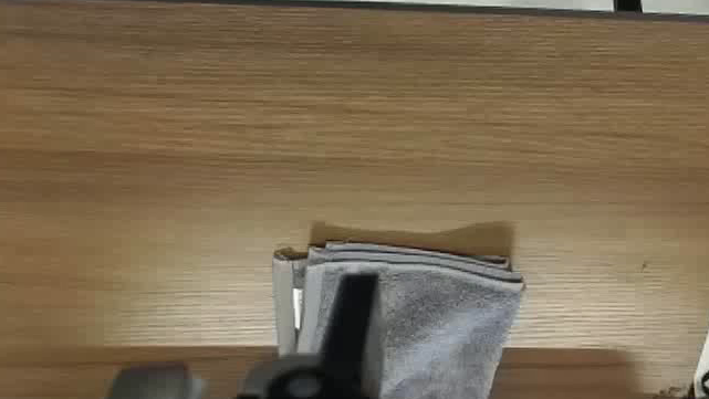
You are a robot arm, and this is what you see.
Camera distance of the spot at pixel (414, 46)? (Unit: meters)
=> The depth is 0.52 m.
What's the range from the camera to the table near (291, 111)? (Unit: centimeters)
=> I'd estimate 55 cm.
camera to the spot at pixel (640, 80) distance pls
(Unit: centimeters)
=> It's roughly 53 cm from the lens.
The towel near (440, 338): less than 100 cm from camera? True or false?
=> True.
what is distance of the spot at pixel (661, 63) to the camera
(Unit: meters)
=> Maybe 0.52 m.
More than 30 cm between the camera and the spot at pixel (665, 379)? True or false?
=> True.
